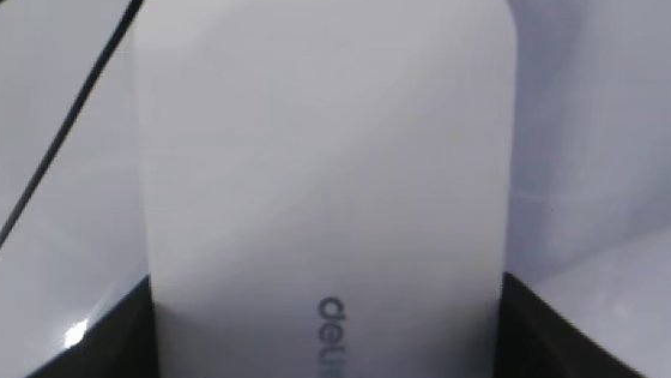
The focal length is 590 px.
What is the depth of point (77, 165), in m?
0.142
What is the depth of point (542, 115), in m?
0.134
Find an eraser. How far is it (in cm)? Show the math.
Location: (324, 133)
Opposite edges: (146, 220), (506, 220)
Size in pixels = 506 − 146 = 360 px
Real size ≈ 6.0 cm
Depth = focal length × real size / size in pixels = 590 × 6.0 / 360 = 9.8 cm
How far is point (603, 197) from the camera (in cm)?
13.9
